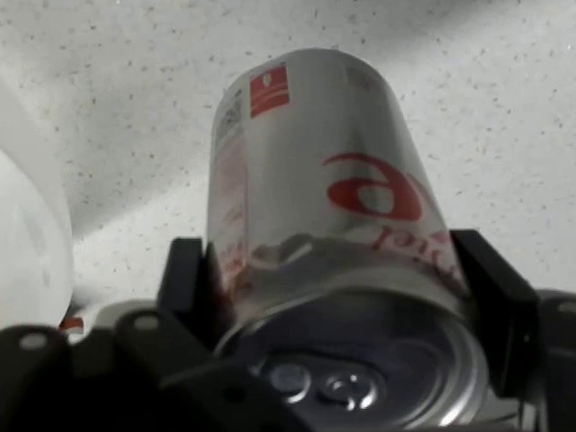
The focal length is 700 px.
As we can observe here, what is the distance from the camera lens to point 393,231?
0.137 metres

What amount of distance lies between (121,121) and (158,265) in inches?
4.20

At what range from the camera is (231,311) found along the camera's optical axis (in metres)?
0.132

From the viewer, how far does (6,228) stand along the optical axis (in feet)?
1.032

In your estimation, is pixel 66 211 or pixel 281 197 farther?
pixel 66 211

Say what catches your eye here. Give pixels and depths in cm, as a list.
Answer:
- can (314, 146): 15.7 cm

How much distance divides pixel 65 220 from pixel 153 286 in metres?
0.172

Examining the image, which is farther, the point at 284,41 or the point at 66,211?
the point at 284,41

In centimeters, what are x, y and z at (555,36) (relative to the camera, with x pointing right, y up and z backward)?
(11.6, 7.9, -32.9)

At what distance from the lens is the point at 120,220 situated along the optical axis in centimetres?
36.2

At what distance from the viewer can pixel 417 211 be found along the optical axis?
147mm

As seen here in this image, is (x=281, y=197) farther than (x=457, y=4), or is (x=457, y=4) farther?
(x=457, y=4)

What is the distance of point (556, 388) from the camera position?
104mm

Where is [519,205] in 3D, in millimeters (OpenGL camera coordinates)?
(126, 6, -412)

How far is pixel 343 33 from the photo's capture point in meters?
0.305

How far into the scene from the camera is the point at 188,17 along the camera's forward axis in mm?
284

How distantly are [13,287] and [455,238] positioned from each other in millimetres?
214

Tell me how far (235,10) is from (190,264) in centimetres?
17.0
